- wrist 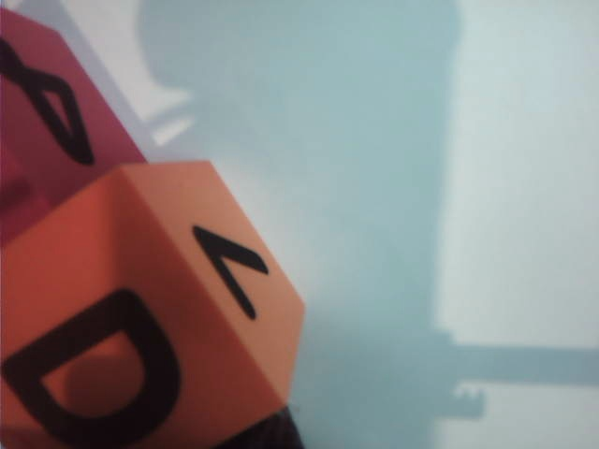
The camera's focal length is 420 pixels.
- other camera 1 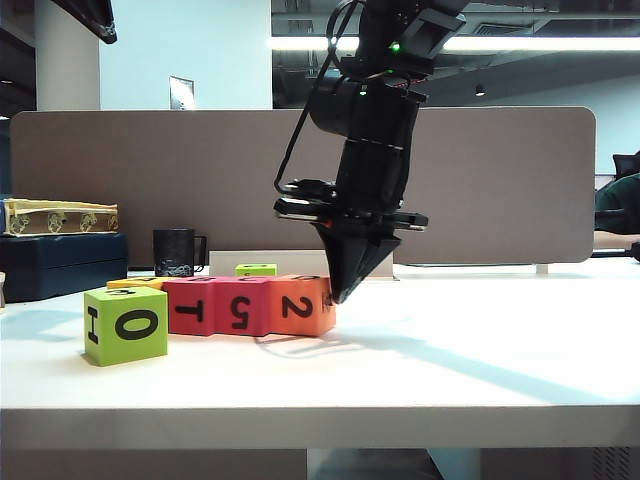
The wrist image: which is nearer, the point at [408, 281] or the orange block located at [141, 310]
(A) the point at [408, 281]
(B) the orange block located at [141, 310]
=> B
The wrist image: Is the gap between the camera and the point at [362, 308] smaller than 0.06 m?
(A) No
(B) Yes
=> A
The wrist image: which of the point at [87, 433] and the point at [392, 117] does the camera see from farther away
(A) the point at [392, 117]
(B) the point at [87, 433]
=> A
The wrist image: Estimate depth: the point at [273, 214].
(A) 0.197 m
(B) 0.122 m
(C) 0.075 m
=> B
